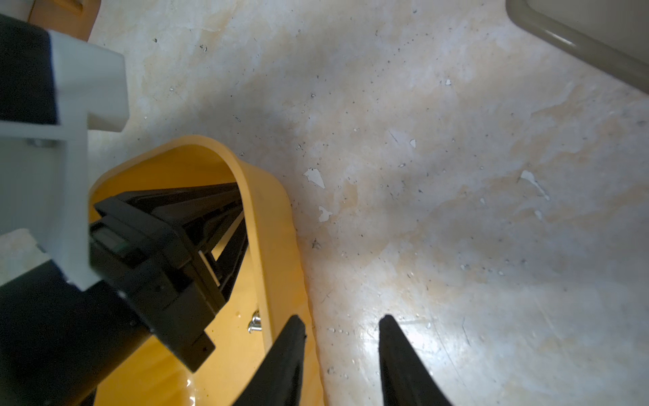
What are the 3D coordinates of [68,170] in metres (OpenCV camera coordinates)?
(-0.085, -0.009, 0.074)

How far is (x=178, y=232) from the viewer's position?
0.108 metres

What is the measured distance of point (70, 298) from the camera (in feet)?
0.290

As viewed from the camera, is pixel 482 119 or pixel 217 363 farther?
pixel 217 363

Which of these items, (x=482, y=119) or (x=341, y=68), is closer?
(x=482, y=119)

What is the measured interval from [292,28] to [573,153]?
0.696ft

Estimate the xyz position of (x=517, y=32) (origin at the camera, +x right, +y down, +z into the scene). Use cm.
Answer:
(11.6, -9.6, 13.9)

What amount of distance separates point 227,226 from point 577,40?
0.230 meters

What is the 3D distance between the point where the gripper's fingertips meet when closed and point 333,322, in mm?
82

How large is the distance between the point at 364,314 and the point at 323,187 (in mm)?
91

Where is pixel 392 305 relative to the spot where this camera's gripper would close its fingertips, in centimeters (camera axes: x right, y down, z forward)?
(4.4, 1.6, 6.1)

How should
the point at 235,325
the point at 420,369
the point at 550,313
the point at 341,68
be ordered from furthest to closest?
the point at 235,325, the point at 341,68, the point at 550,313, the point at 420,369

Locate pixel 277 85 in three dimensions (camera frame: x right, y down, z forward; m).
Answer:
(-0.043, -0.092, 0.195)

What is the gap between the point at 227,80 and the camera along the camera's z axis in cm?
21.3

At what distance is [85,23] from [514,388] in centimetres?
53.9

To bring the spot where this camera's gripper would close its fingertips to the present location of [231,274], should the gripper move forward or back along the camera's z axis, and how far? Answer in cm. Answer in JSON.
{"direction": "forward", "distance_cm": 4.7}

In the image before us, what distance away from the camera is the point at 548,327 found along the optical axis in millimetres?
129

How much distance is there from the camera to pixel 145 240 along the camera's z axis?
0.101 metres

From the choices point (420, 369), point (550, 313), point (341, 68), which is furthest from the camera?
point (341, 68)

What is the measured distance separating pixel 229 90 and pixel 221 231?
0.135 meters

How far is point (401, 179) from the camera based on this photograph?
0.158 meters

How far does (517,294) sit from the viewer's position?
13.4 centimetres

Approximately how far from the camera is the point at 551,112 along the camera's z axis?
0.132 m

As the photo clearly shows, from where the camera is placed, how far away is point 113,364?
0.319 feet

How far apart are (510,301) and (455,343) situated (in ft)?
0.134

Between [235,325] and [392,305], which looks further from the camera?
[235,325]

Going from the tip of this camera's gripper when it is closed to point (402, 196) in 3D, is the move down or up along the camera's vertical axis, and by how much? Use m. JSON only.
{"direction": "up", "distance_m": 0.053}
